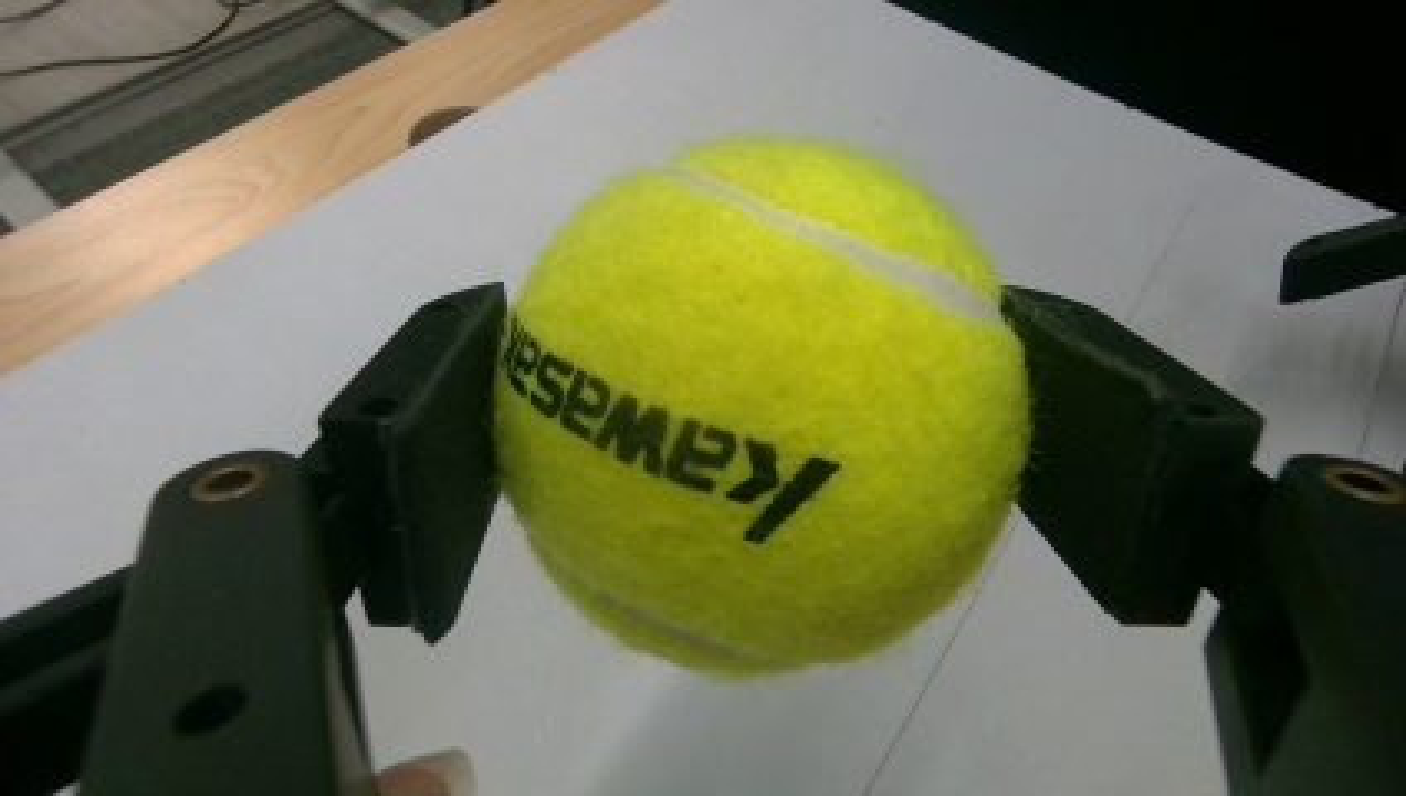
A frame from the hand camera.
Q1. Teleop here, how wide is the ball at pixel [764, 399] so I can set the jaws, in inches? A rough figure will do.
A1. 3 in

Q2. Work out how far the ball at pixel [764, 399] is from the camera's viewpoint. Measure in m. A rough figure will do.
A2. 0.08 m

